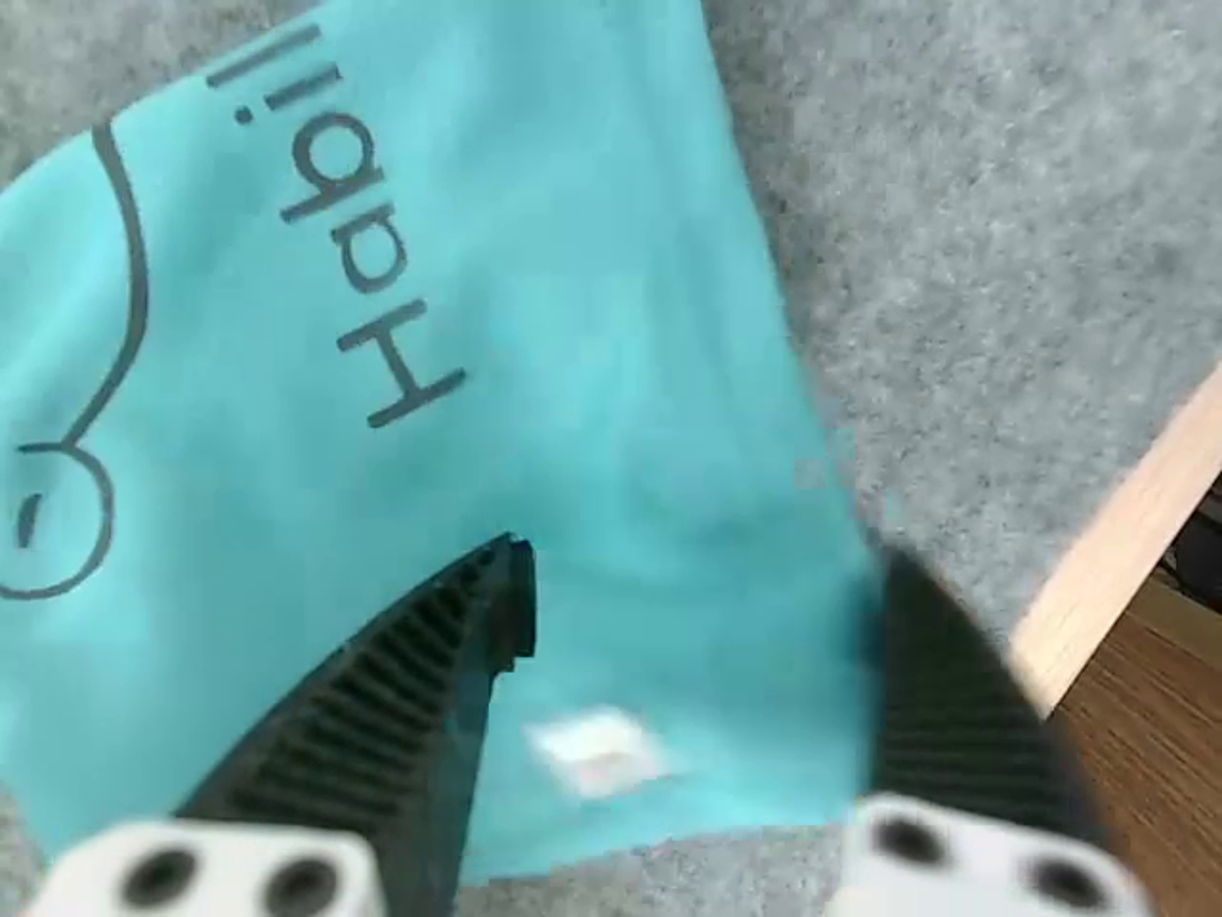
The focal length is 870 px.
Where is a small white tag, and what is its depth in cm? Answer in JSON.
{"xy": [590, 749], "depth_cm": 15.7}
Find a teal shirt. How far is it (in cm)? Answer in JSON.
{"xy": [480, 383], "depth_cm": 14.3}
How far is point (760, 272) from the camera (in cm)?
15.0
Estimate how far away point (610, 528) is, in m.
0.148
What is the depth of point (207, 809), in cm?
7.9
